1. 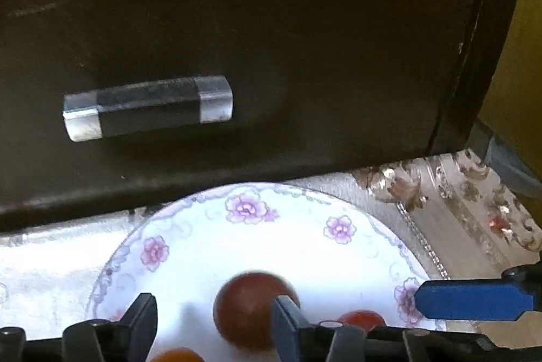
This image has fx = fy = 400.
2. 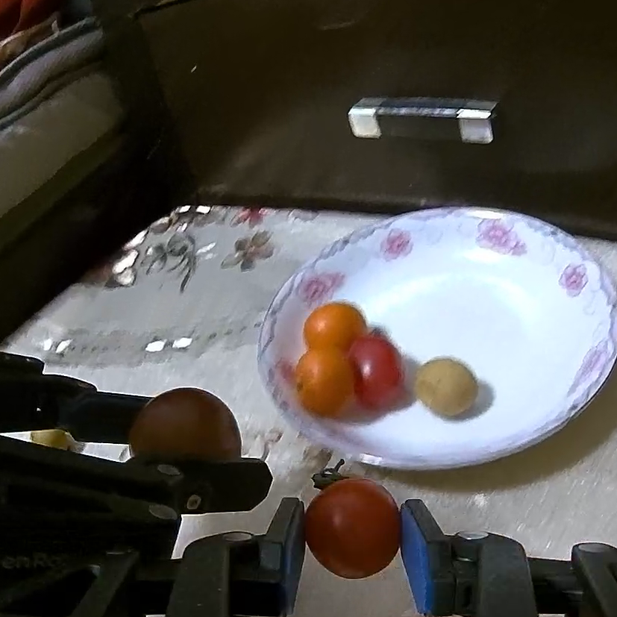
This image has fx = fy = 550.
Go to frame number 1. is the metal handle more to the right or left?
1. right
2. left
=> 2. left
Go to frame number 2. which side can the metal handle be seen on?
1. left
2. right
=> 2. right
